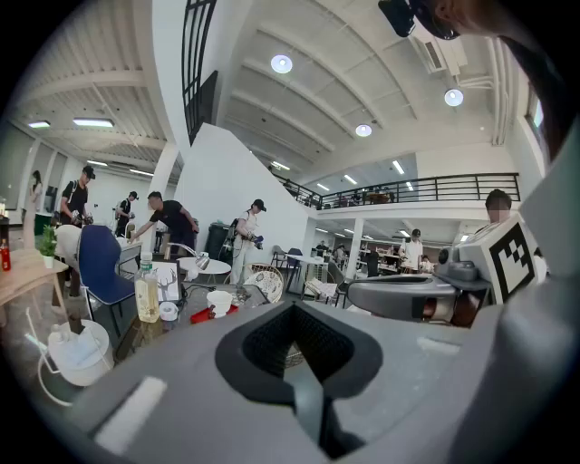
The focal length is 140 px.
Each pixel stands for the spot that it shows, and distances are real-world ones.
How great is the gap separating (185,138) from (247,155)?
1.679 metres

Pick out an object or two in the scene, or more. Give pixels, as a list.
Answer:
- cup [218, 301]

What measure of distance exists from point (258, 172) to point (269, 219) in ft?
4.549

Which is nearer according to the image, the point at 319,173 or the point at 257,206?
the point at 257,206

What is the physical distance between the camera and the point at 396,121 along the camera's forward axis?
132.92 inches

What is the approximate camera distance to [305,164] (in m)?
6.838

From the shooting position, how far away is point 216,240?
2623 mm

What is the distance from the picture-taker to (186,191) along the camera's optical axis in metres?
2.699

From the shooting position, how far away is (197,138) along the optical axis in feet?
8.950

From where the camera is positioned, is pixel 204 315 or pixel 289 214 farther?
pixel 289 214

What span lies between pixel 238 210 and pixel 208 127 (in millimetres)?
2524

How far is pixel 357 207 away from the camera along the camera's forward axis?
460.2cm

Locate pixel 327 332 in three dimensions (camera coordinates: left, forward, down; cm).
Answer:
(-2.1, 6.7, 5.7)

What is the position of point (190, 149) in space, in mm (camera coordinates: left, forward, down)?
(2549, 2678, -2098)

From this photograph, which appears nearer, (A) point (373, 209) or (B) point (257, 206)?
(B) point (257, 206)

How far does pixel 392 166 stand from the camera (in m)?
4.585

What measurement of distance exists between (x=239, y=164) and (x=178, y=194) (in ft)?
5.634

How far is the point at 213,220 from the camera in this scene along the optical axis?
3.020 meters
